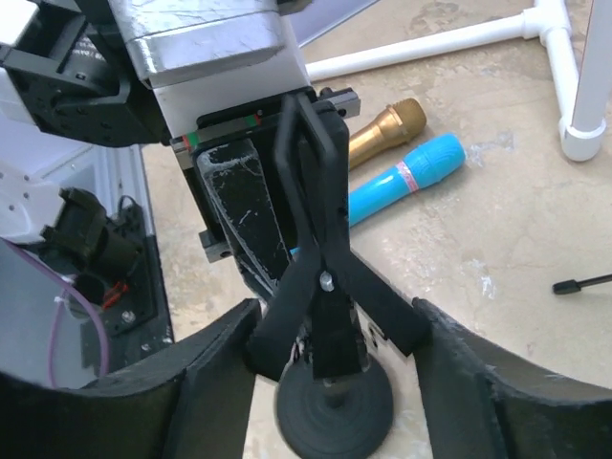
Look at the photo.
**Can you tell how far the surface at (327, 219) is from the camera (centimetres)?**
around 11.9 cm

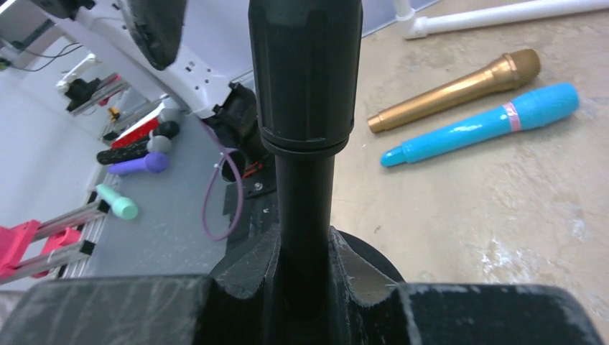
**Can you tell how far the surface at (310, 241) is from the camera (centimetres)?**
around 10.1 cm

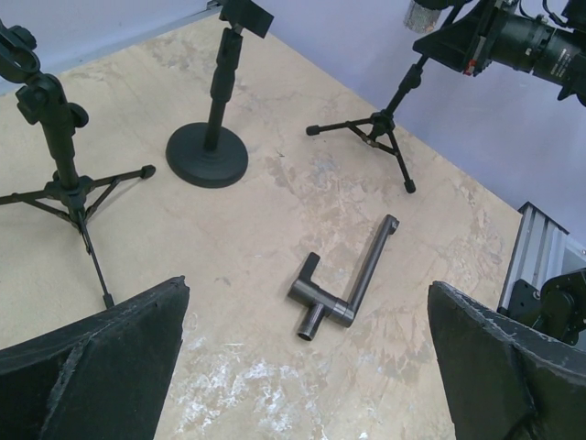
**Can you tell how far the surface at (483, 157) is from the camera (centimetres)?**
around 72.2 cm

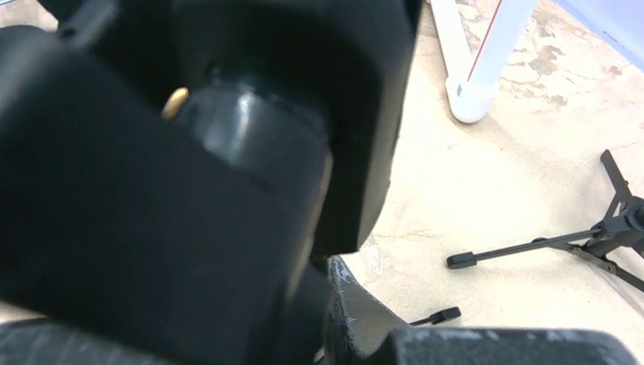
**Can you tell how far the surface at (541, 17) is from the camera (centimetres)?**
around 47.5 cm

